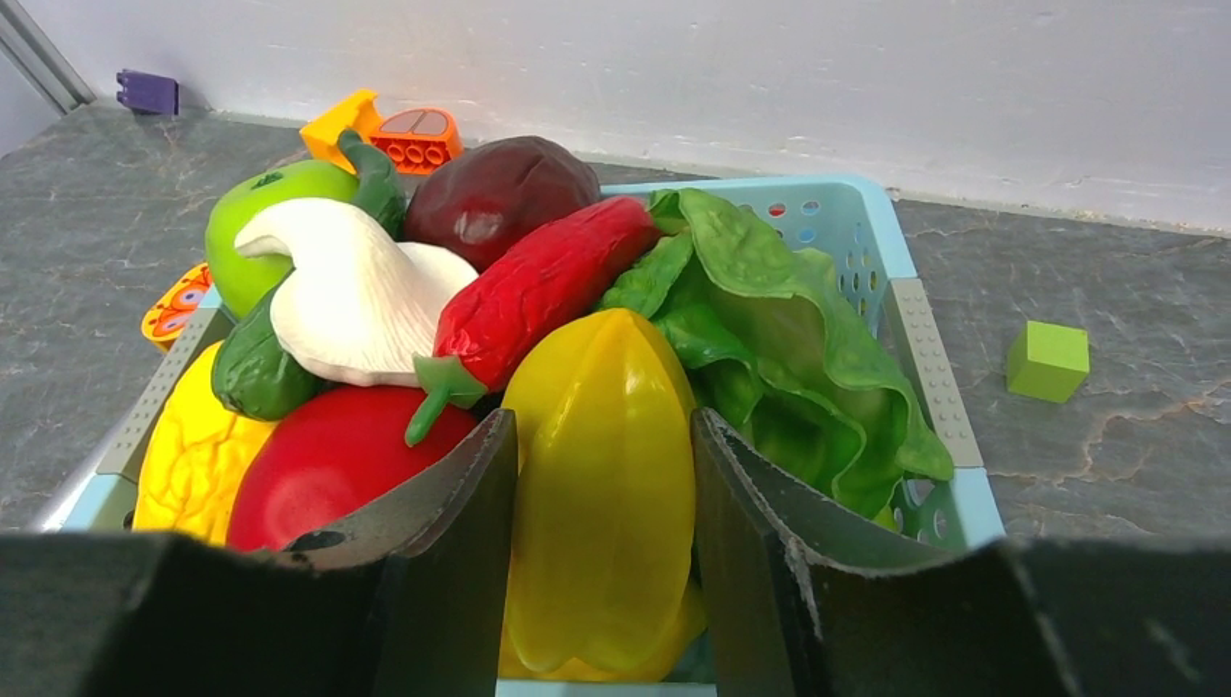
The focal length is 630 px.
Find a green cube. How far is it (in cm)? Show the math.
Pixel: (1048, 355)
Edges: (1042, 398), (1056, 325)
Size in the image = √((1056 − 1042)² + (398 − 325)²) = 74 px
True size ≈ 3.4 cm
Distance = focal length × true size / size in the image = 630 × 3.4 / 74 = 28.9 cm
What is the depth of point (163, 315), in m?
0.349
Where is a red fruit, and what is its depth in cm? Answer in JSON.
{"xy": [336, 456], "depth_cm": 16.0}
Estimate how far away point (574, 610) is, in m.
0.138
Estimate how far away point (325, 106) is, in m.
0.542
